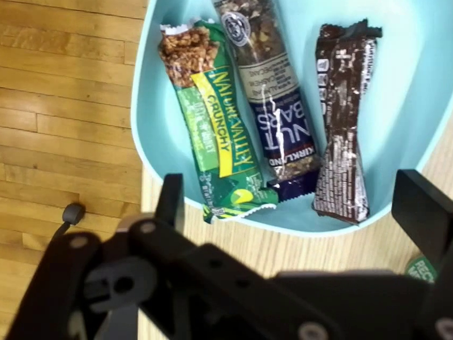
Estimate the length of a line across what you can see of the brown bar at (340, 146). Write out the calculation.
Physical size ≈ 11.8 cm
Edges: (335, 218), (350, 25)
Size in the image = √((350 − 335)² + (218 − 25)²) = 194 px
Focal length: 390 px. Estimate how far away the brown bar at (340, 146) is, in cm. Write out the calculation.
Distance from the camera = focal length × physical size / size in the image = 390 × 11.8 / 194 = 23.7 cm
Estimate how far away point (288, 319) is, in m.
0.07
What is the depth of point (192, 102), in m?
0.24
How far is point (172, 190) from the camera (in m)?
0.14
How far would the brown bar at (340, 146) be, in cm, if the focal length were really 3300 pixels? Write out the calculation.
Distance from the camera = focal length × physical size / size in the image = 3300 × 11.8 / 194 = 200.7 cm
